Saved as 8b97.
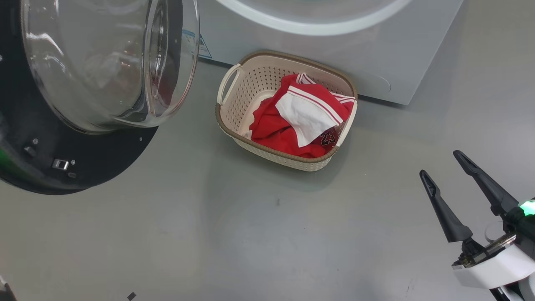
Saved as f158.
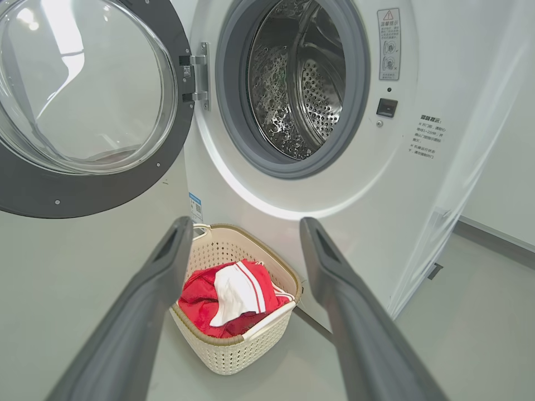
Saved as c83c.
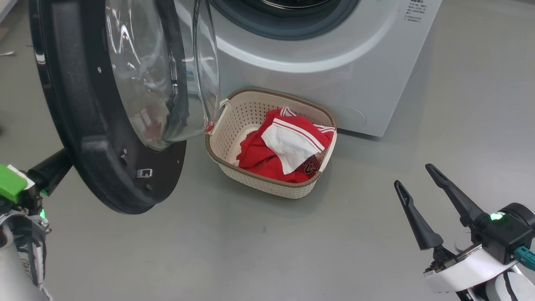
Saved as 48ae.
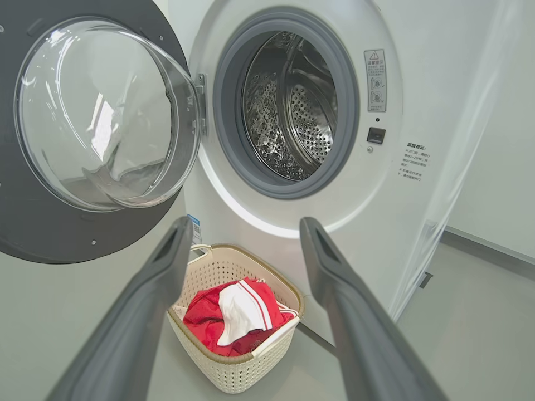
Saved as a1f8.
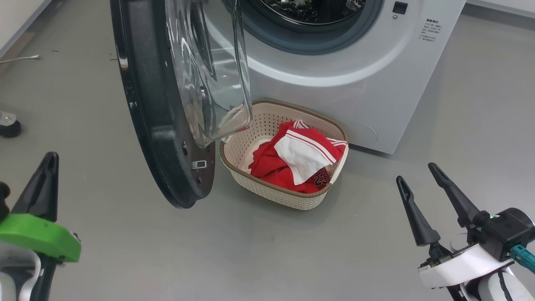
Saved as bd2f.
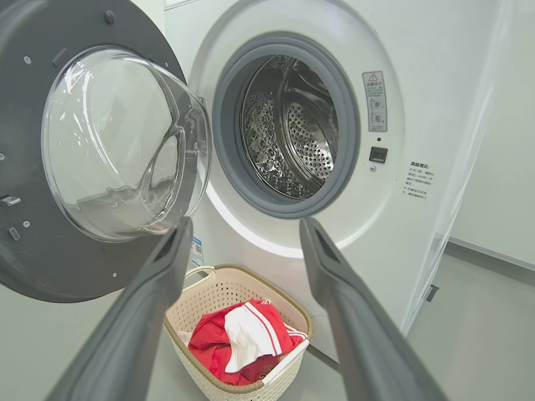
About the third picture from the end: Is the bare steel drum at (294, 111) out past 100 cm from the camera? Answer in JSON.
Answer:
{"estimate": false}
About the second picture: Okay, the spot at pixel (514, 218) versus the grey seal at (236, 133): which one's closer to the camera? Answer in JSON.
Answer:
{"estimate": "grey seal at (236, 133)"}
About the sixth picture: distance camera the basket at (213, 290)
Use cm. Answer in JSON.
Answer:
{"estimate_cm": 63.1}
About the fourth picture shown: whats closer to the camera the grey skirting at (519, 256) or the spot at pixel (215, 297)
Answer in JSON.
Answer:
{"estimate": "spot at pixel (215, 297)"}
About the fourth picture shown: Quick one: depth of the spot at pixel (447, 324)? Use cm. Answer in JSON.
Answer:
{"estimate_cm": 66.2}
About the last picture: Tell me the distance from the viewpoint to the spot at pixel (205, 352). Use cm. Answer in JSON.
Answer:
{"estimate_cm": 49.8}
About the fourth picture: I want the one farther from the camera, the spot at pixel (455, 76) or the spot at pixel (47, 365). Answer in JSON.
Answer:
{"estimate": "spot at pixel (47, 365)"}
